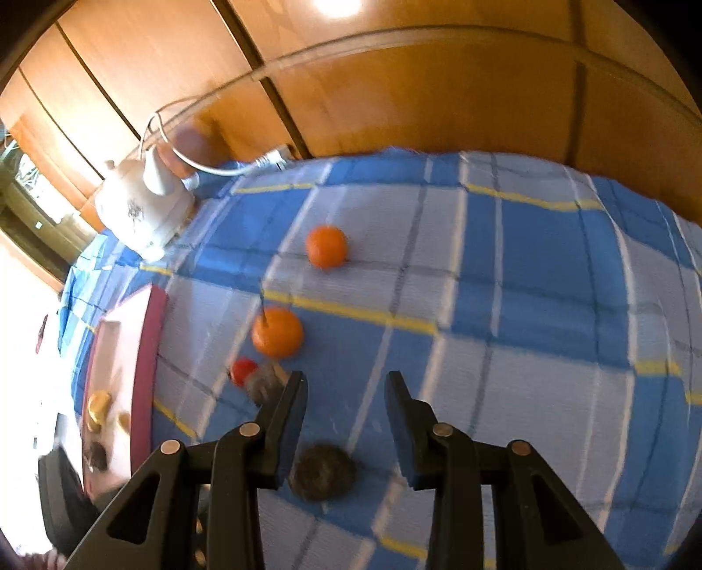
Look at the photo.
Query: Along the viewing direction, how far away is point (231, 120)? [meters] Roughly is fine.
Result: It's roughly 0.33 meters from the lens.
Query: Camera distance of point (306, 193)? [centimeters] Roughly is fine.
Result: Somewhere near 31 centimeters.
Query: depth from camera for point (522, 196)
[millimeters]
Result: 210 millimeters, roughly.
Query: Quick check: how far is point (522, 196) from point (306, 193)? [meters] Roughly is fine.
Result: Around 0.24 meters.
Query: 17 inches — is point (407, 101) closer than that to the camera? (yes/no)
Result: Yes.
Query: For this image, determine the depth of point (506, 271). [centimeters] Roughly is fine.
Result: That's 19 centimeters.
